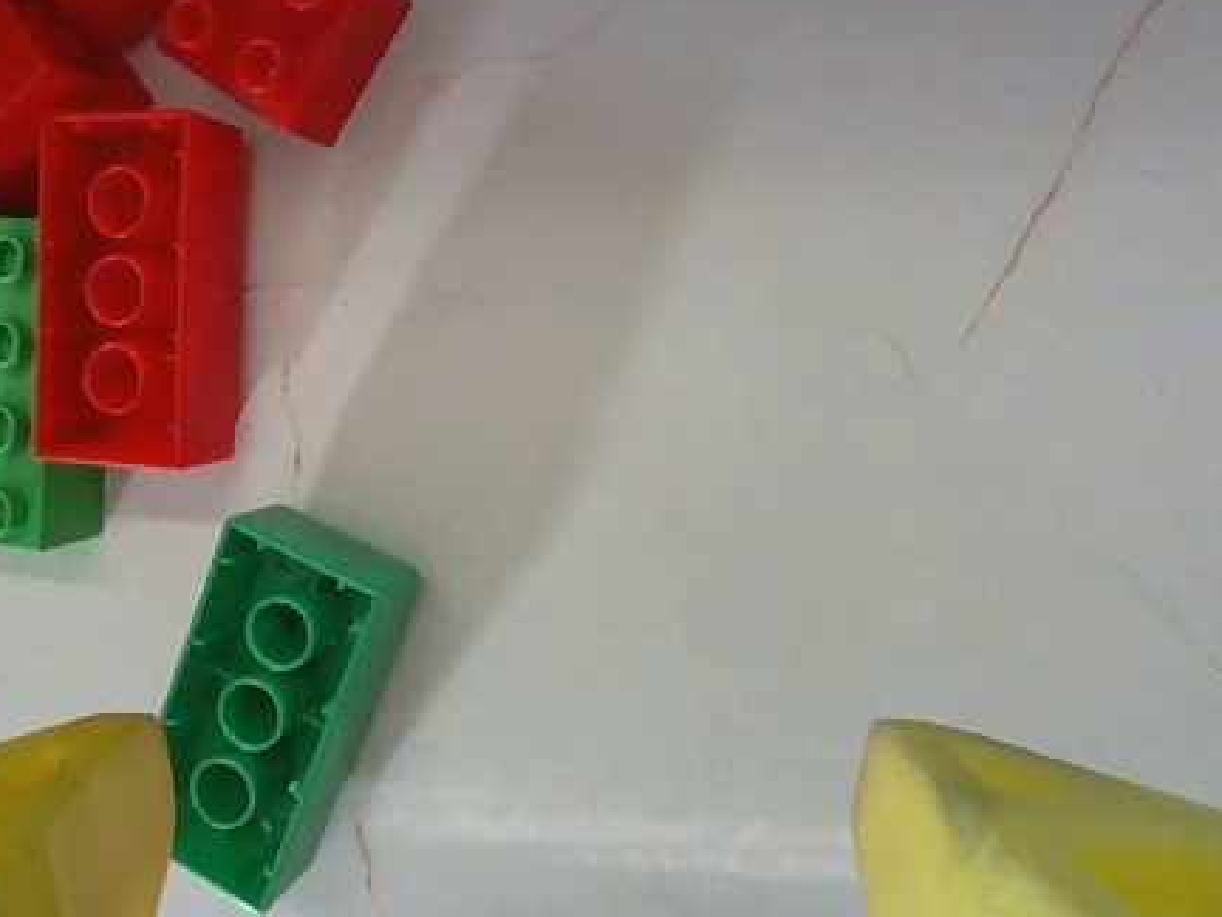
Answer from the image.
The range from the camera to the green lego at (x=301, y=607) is 19 cm.
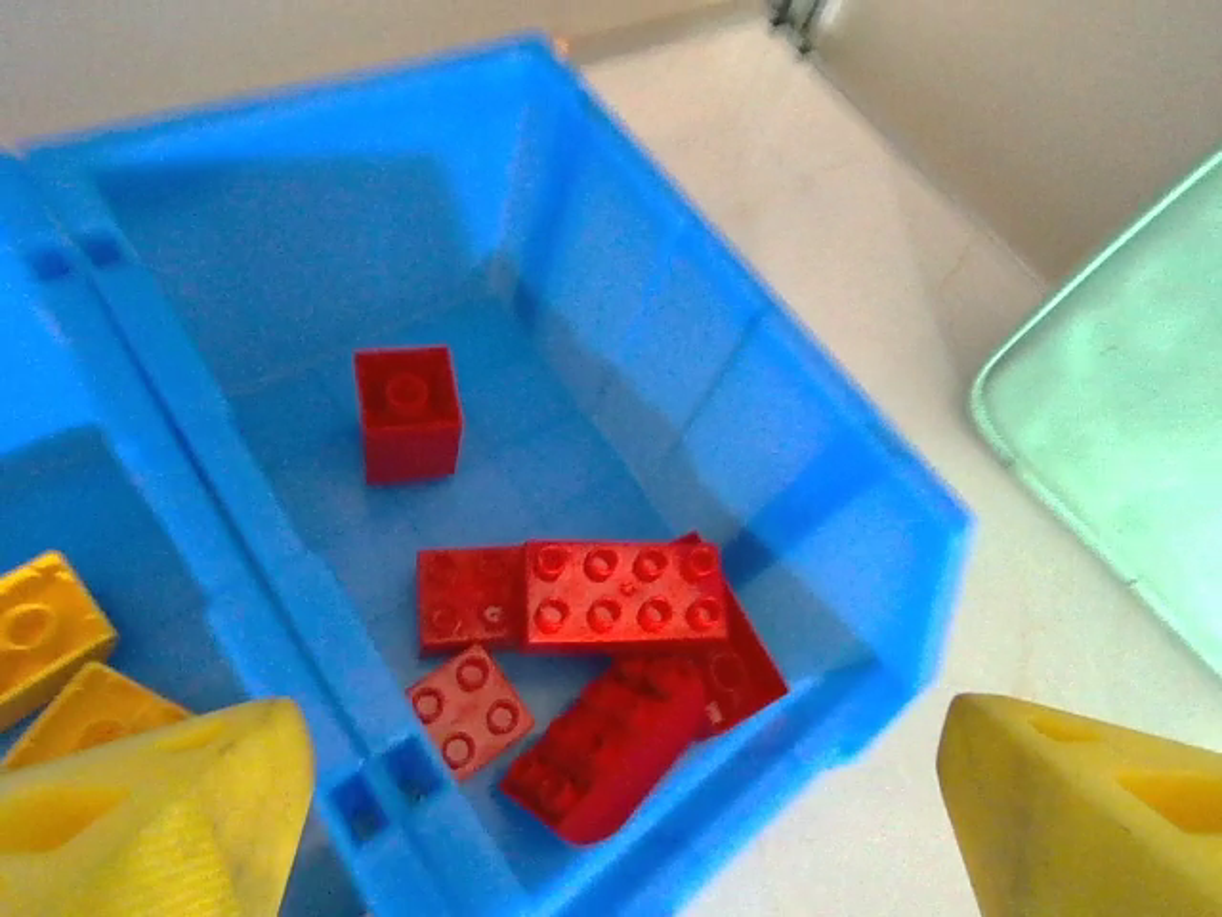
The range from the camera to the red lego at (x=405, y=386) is 25 cm.
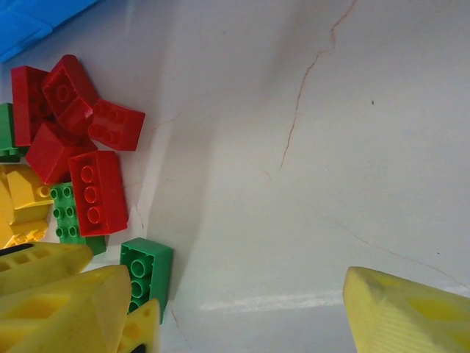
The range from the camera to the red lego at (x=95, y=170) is 22 cm.
